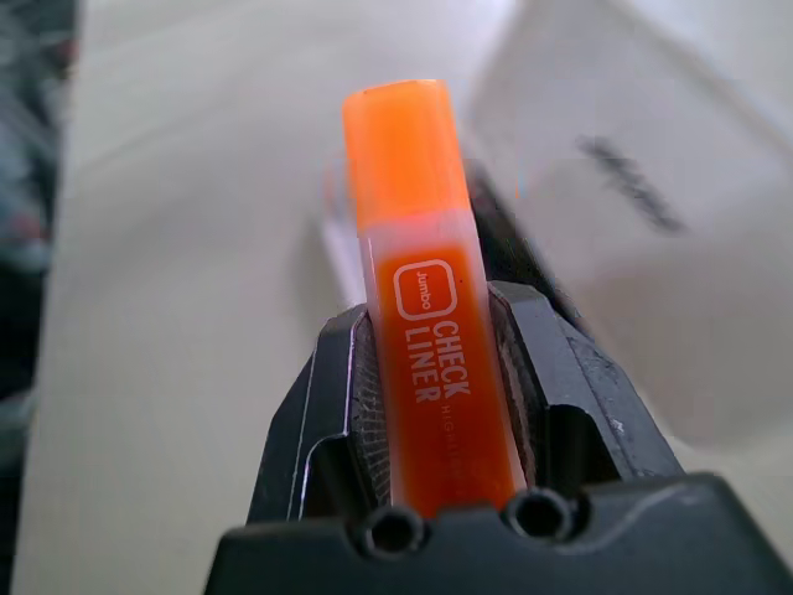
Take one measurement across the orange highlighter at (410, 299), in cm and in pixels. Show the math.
True size ~ 2.3 cm
Edge pixels: (368, 306), (486, 289)
Size in pixels = sqrt((486 - 368)**2 + (306 - 289)**2) = 119 px
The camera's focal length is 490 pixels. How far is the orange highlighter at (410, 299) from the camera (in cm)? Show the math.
Distance from the camera = focal length * true size / size in pixels = 490 * 2.3 / 119 = 9.5 cm
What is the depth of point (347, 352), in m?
0.079
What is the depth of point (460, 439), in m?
0.087
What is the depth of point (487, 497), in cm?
8.5
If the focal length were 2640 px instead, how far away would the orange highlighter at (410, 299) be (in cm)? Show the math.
Distance from the camera = focal length * true size / size in pixels = 2640 * 2.3 / 119 = 51.0 cm
